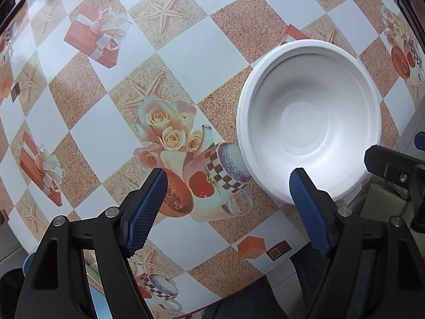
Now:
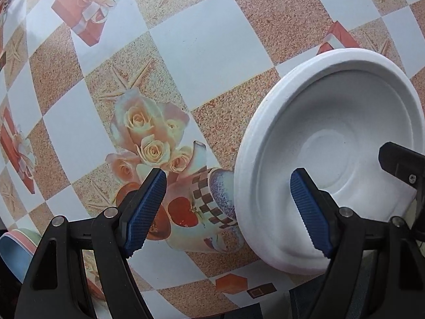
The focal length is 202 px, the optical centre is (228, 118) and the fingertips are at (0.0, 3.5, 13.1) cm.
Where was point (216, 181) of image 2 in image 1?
[223, 153]
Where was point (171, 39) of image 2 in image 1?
[174, 56]
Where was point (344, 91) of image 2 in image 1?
[301, 72]
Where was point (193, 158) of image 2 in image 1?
[203, 138]
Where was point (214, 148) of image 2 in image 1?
[217, 128]
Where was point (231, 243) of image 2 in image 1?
[244, 205]
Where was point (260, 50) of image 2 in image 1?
[238, 55]
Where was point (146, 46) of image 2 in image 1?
[156, 63]
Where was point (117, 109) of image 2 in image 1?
[140, 112]
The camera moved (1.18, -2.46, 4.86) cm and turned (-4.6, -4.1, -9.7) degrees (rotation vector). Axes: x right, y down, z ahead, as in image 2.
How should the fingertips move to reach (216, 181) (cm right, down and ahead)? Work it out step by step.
In image 1: (223, 153)
Lens distortion: small
Corrected for the turn = (223, 153) rotated by (4.6, 4.1, 9.7) degrees = (233, 136)
Disparity in y = 136 - 181 = -45 px
Pixels from centre = 136 - 118 = 18 px
Depth = (focal length × move down - pixels from centre × move ahead) / disparity = (202 × (-2.46) - 18 × 4.86) / (-45) = (-496.92 - 87.48) / (-45) = -584.4 / (-45) = 13.0 cm
Right of the camera = (x - centre x) × depth / focal length = (216 - 228) × 13.0 / 202 = -0.8 cm
Down from the camera = (y - centre y) × depth / focal length = (181 - 118) × 13.0 / 202 = 4.1 cm
From the fingertips = (right, down, depth) - fingertips = (-0.8, 4.1, 13.0) - (0.0, 3.5, 13.1) = (-0.8, 0.6, -0.1) cm
Would closing now pinch that exact spot? yes
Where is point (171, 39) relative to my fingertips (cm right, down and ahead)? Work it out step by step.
In image 1: (174, 56)
Lens distortion: too large to triangulate
Estimated depth ≈ 11.8 cm
Right of the camera ≈ -3.6 cm
Down from the camera ≈ -5.0 cm
From the fingertips = (right, down, depth) - fingertips = (-3.6, -5.0, 11.8) - (0.0, 3.5, 13.1) = (-3.6, -8.5, -1.3) cm
Would closing now pinch that exact spot? no
